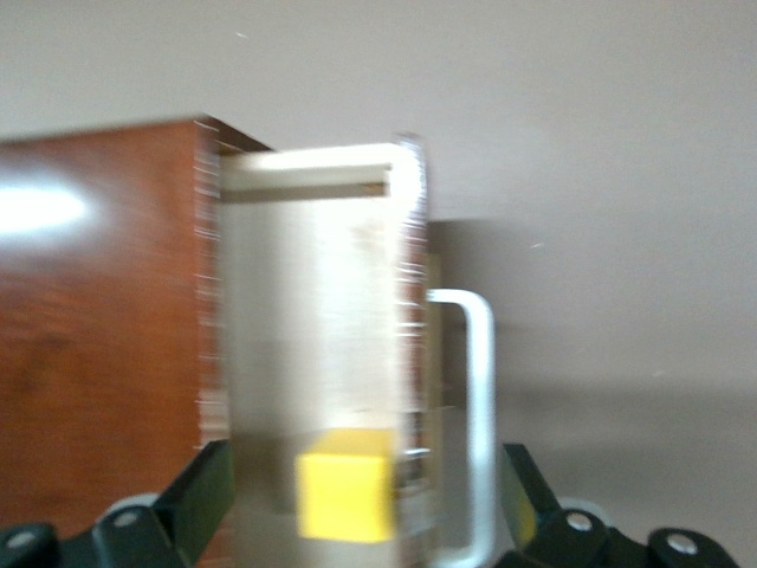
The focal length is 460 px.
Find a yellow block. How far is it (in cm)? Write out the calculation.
Location: (345, 473)
Endpoints: (344, 430), (344, 540)
Apparent size = 540 - 430 = 110 px
Real size ~ 5.6 cm
Distance from the camera = focal length * real size / apparent size = 460 * 5.6 / 110 = 23.4 cm
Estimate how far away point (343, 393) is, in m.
0.275
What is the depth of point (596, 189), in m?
0.386
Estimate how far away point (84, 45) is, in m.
0.509
